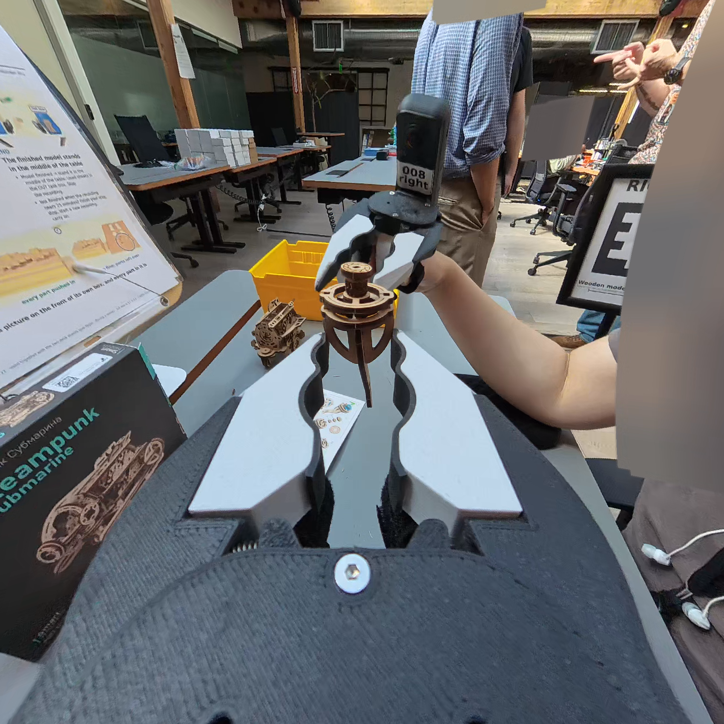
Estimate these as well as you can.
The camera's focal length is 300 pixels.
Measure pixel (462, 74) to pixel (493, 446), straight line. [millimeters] Just about 1384 millimeters.
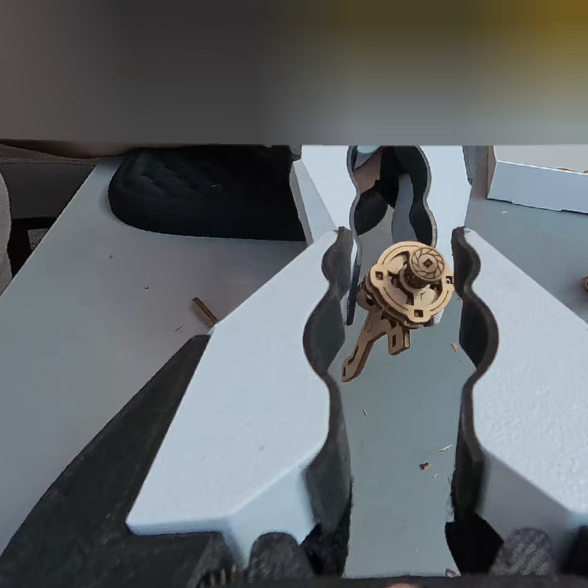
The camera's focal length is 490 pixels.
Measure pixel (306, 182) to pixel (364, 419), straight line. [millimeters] Just about 113 millimeters.
